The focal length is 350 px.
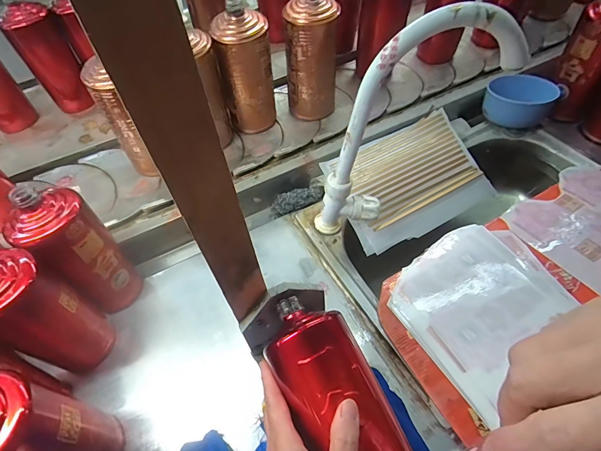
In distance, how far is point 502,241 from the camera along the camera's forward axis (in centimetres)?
50.0

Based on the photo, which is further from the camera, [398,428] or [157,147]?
[398,428]

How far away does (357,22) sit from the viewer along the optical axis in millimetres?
648

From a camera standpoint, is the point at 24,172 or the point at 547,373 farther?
the point at 24,172

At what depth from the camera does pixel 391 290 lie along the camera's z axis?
46.9 centimetres

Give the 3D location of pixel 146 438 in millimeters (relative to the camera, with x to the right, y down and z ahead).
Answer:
(-177, 244, 385)

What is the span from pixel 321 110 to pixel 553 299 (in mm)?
449

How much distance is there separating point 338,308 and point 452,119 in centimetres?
44.0

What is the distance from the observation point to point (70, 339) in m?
0.388

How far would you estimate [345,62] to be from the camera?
0.725 m

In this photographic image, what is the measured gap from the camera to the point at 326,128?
645 mm

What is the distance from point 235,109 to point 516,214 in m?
0.467

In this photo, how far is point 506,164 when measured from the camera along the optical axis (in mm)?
661

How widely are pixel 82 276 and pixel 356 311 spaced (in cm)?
33.9

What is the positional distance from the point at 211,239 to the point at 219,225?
0.59 inches

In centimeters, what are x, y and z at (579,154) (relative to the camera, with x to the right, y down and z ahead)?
(45.3, -11.3, 59.4)

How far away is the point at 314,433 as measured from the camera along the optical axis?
288 millimetres

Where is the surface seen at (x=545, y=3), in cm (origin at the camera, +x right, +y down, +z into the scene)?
(46.3, -41.9, 70.7)

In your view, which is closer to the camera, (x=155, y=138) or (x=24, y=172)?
(x=155, y=138)

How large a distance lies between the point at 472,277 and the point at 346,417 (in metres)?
0.287

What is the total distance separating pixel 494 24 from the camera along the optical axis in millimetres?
339

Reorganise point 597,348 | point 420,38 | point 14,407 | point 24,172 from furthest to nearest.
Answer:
point 24,172 → point 420,38 → point 14,407 → point 597,348

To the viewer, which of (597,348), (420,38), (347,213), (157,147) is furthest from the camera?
(347,213)
